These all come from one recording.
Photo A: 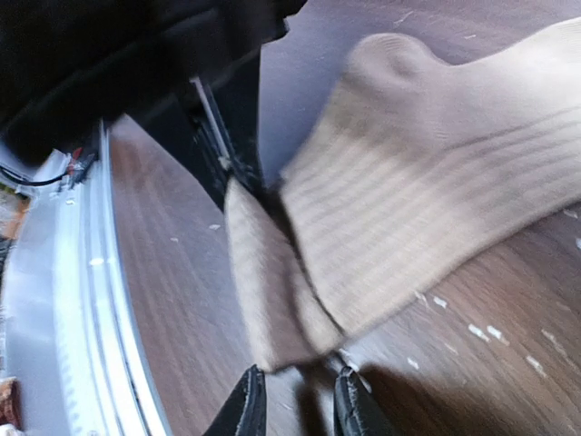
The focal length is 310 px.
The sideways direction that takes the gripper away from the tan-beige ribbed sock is left.
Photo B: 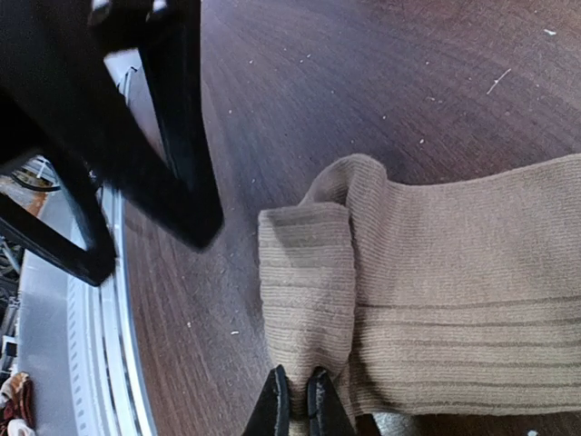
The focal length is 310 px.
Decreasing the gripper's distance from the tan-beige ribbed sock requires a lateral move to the right.
